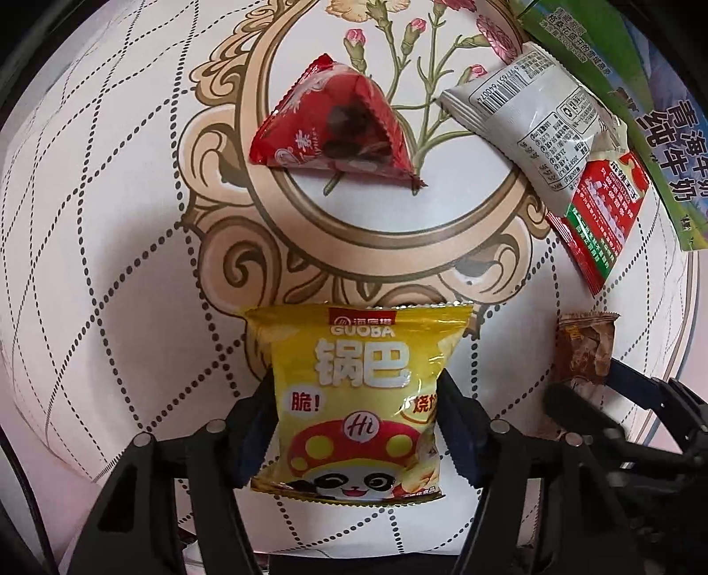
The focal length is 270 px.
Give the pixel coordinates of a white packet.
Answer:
(536,120)

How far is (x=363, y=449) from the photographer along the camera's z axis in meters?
0.084

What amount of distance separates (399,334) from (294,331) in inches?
1.39

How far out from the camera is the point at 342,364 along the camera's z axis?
0.087 m

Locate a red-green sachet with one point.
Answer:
(602, 212)

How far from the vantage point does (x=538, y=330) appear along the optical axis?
146 mm

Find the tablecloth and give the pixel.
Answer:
[111, 266]

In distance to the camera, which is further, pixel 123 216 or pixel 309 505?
pixel 309 505

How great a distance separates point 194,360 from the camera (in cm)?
11.7

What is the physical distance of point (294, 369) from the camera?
8.7cm

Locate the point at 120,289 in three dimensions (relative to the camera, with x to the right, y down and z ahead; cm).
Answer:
(-12.5, -0.6, 10.8)

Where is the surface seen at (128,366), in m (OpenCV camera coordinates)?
(-0.122, 0.036, 0.110)

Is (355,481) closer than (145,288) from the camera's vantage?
Yes

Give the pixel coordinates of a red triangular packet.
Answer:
(336, 124)

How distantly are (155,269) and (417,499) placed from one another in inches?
6.30

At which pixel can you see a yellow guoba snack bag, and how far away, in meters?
(359, 398), 0.085 meters

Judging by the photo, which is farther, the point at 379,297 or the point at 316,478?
the point at 379,297

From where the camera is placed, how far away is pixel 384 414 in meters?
0.085

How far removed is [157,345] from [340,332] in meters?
0.100

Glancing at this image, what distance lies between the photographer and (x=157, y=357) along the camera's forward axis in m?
0.113

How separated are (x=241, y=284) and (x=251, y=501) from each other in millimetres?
129

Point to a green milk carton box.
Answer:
(651, 111)

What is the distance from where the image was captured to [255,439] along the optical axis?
77 millimetres
